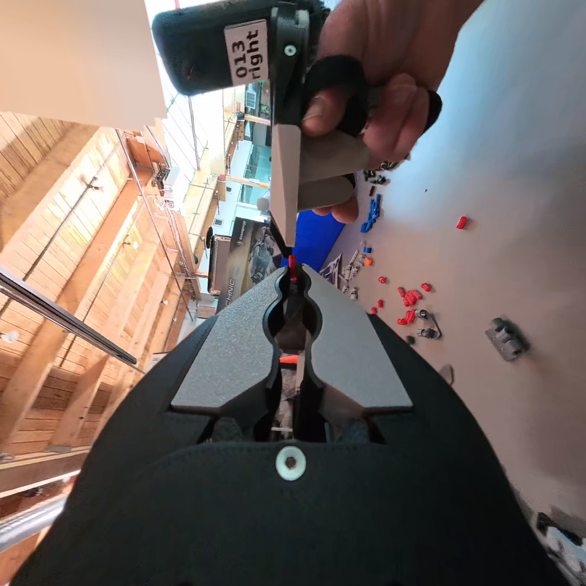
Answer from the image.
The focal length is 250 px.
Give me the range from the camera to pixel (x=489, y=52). approximately 21.0 centimetres
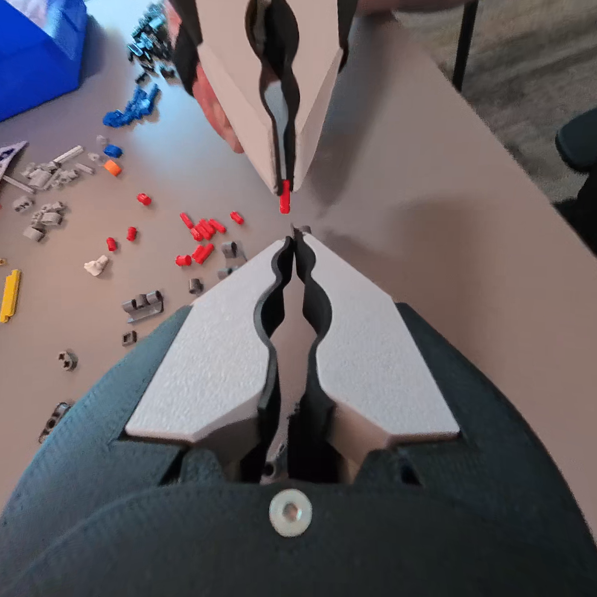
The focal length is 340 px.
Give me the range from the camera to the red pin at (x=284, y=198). approximately 15.0 centimetres
